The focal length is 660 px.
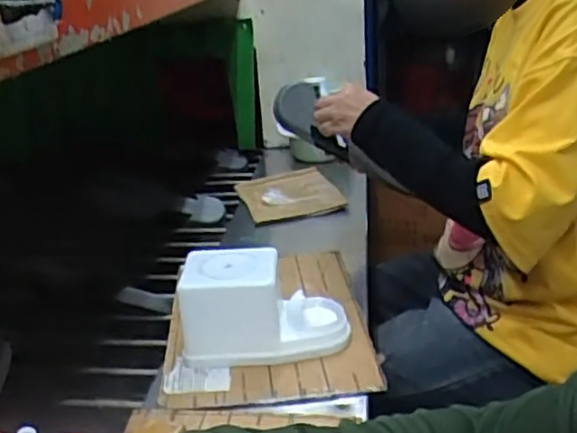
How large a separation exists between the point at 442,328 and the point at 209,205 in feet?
1.865

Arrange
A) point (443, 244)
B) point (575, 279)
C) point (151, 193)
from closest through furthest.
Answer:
point (575, 279)
point (443, 244)
point (151, 193)

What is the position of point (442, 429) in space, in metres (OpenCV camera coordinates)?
(0.090, 0.125, 0.391)

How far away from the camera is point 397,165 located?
2.569 ft

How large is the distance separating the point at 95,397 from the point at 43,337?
0.513 feet

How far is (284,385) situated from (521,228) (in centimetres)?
30.8

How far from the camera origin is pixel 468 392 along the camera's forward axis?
91.7 centimetres

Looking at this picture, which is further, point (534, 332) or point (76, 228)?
point (76, 228)

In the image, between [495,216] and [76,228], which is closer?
[495,216]

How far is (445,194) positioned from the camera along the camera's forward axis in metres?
0.830

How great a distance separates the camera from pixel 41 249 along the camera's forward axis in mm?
1200

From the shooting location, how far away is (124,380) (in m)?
0.824

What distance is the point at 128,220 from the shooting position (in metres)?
1.285

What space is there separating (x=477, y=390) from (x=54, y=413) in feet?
1.818

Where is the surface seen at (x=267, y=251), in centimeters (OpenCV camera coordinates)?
(-2.5, 4.2, 79.2)

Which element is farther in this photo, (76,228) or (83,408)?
(76,228)

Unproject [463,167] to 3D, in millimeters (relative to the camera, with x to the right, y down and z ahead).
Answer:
(215, -61, 824)

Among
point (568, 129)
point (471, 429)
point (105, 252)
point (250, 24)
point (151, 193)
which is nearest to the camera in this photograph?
point (471, 429)

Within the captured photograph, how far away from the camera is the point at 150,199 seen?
1315mm

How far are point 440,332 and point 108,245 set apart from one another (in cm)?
61.8

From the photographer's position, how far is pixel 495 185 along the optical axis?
0.748 meters

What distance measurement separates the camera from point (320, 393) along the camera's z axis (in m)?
0.702

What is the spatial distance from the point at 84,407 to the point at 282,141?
0.983m
